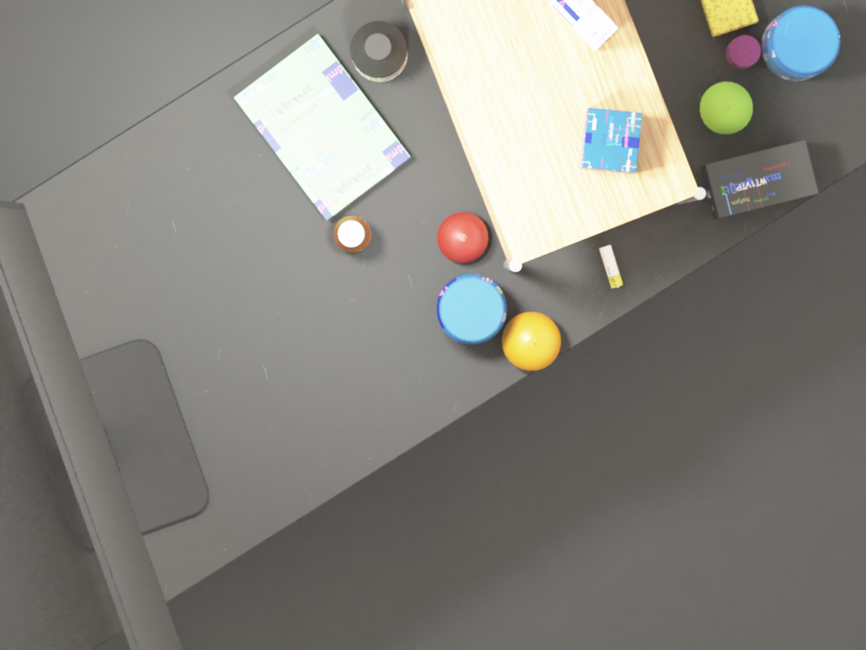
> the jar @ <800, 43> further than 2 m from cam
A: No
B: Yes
B
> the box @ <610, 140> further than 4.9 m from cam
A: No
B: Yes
A
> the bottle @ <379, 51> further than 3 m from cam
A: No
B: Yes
B
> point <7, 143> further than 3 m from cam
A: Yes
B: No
A
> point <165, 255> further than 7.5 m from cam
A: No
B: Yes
A
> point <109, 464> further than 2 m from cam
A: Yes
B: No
A
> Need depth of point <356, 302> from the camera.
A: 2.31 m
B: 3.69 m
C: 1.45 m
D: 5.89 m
B
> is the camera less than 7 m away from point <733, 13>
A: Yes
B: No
A
